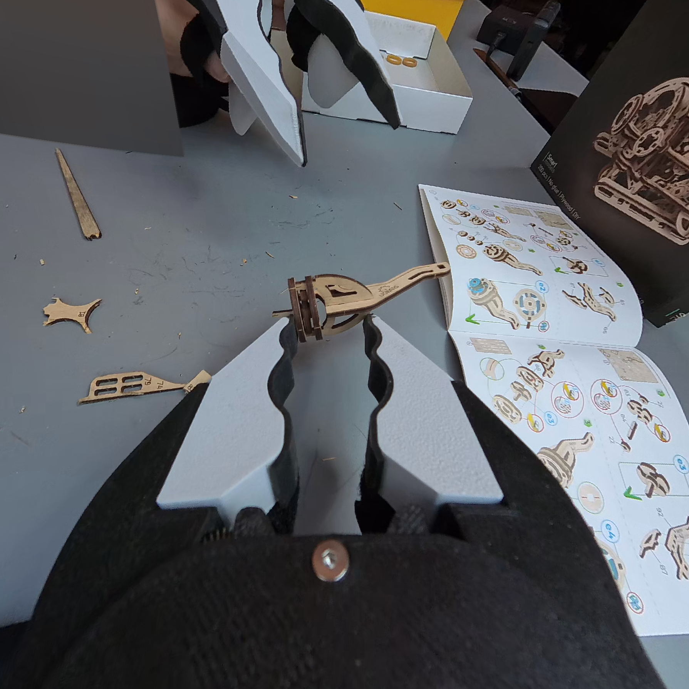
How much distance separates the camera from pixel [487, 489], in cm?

~6.6cm

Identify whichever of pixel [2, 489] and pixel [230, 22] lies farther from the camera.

Pixel [230, 22]

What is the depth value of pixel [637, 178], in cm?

~23.7cm

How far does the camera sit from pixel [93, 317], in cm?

~16.6cm

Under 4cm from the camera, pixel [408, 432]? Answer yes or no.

No

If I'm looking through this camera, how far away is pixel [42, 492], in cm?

~12.6cm

